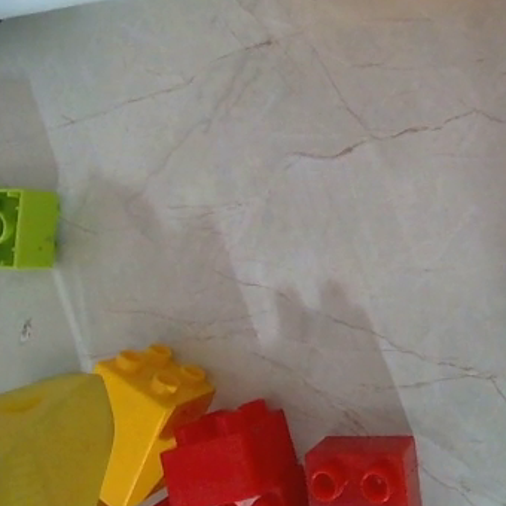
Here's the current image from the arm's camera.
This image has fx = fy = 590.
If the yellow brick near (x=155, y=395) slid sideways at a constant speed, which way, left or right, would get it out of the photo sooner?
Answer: left
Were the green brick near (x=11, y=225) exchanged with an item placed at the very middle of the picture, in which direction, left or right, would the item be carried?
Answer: left
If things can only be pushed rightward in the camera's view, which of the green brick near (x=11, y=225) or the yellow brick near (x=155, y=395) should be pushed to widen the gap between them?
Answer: the yellow brick
